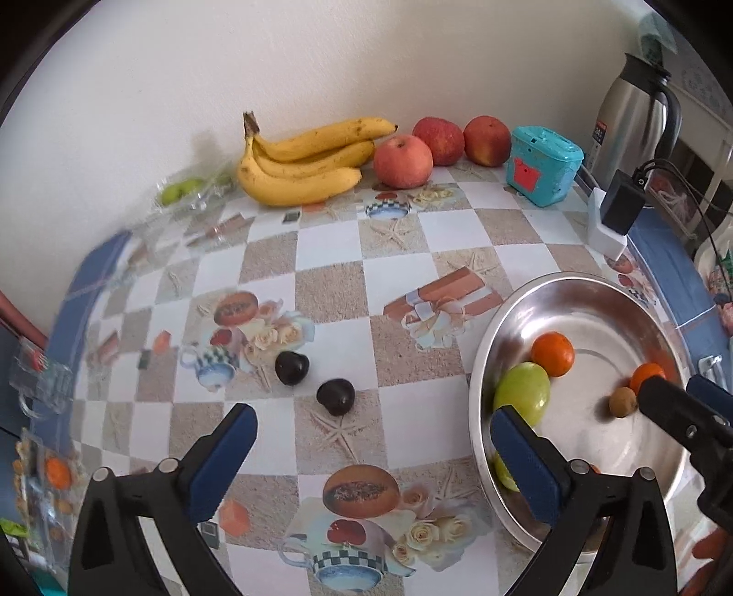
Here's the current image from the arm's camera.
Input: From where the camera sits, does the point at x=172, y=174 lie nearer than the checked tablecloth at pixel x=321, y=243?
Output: No
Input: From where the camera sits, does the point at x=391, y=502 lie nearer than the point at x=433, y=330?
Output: Yes
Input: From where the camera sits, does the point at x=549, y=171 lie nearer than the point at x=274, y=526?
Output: No
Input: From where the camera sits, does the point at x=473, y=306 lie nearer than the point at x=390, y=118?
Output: Yes
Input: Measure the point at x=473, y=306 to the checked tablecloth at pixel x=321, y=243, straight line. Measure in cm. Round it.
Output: 16
